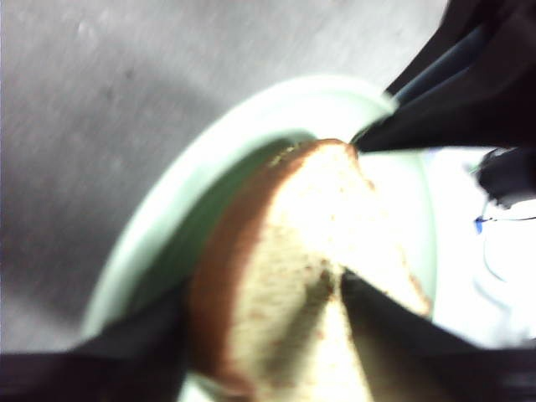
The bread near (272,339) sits 1.1 inches from the gripper's fingertips.
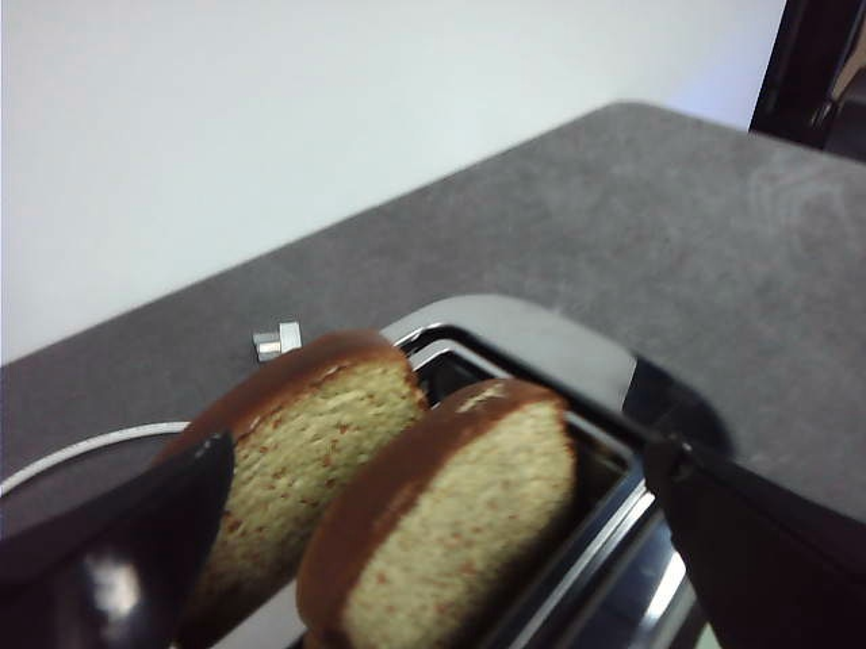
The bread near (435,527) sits 1.7 inches from the gripper's fingertips.
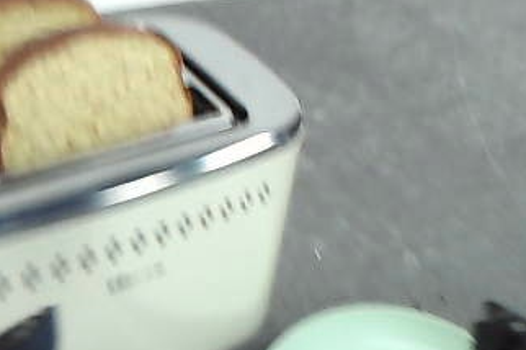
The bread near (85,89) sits 9.7 inches from the gripper's fingertips.
